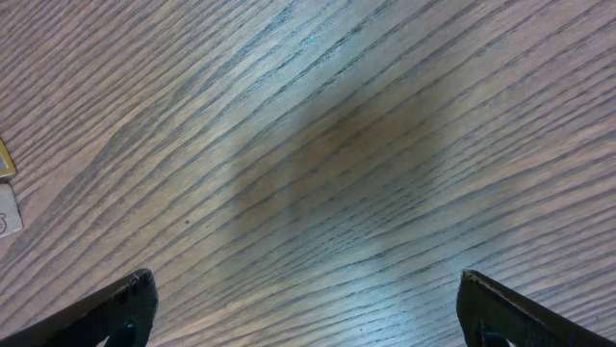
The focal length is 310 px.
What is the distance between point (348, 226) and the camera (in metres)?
0.167

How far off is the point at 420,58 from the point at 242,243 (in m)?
0.133

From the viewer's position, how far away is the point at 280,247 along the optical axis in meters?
0.174

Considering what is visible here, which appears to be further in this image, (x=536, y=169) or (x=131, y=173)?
(x=131, y=173)

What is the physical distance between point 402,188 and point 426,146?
0.024m

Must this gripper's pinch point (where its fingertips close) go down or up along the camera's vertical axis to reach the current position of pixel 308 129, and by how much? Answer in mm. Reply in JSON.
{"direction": "up", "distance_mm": 56}

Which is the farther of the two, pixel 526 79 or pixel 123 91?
pixel 123 91

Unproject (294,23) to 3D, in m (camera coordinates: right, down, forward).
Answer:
(-0.005, -0.070, 0.147)

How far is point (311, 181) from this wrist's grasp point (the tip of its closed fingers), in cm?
7.5

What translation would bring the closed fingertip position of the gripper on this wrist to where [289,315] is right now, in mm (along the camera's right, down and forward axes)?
(-9, 50, 89)

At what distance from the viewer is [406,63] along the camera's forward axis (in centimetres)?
14.5

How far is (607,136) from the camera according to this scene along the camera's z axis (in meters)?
0.143

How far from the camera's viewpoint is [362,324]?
0.180 meters

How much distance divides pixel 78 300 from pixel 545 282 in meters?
0.276

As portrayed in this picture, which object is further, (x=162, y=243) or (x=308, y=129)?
(x=162, y=243)

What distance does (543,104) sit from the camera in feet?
0.468

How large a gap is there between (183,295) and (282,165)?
0.340 ft

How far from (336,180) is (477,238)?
7.9 centimetres

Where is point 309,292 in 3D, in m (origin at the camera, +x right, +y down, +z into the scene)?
(0.002, 0.069, 0.179)

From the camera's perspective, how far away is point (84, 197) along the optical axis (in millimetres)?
181

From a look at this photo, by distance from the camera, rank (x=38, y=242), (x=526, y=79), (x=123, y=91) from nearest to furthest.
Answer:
(x=526, y=79), (x=123, y=91), (x=38, y=242)

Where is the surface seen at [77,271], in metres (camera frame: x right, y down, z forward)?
(-0.143, 0.062, 0.194)

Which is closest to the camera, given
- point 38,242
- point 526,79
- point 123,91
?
point 526,79

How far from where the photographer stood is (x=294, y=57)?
150 millimetres

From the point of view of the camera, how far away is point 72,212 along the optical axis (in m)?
0.185

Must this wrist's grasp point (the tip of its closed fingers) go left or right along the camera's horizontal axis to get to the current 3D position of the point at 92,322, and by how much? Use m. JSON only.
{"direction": "left", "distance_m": 0.046}
